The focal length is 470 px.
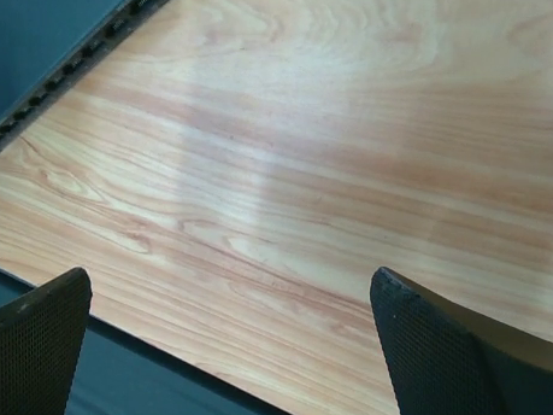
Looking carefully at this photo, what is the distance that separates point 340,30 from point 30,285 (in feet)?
0.761

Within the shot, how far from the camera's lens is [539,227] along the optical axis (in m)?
0.160

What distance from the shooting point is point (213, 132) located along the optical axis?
19.8 cm

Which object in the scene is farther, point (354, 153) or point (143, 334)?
point (143, 334)

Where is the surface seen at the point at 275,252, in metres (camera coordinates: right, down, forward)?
(-0.001, 0.020, 0.201)

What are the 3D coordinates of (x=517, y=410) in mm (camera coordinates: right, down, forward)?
(38, 33, 77)

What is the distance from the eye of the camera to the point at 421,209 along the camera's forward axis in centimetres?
17.4

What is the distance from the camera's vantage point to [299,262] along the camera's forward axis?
0.649 feet

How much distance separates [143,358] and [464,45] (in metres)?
0.209

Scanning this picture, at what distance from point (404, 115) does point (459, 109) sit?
0.70 inches

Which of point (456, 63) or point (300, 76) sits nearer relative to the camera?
point (456, 63)

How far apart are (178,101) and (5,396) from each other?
0.463 feet

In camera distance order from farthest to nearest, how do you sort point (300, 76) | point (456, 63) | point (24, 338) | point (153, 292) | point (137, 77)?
point (153, 292) > point (137, 77) > point (300, 76) > point (456, 63) > point (24, 338)

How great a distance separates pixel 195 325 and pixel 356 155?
0.116 metres

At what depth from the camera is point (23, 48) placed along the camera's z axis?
197 millimetres

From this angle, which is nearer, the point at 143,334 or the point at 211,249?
the point at 211,249

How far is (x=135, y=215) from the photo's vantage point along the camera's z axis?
227 millimetres

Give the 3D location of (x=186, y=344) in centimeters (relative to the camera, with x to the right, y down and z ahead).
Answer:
(-4.6, 7.0, 23.5)

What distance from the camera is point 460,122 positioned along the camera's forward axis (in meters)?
0.162

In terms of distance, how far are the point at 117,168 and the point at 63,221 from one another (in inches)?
2.12

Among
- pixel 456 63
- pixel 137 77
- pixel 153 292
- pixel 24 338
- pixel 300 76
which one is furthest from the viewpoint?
pixel 153 292

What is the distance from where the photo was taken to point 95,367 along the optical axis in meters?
0.263

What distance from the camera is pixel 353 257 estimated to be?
0.617ft
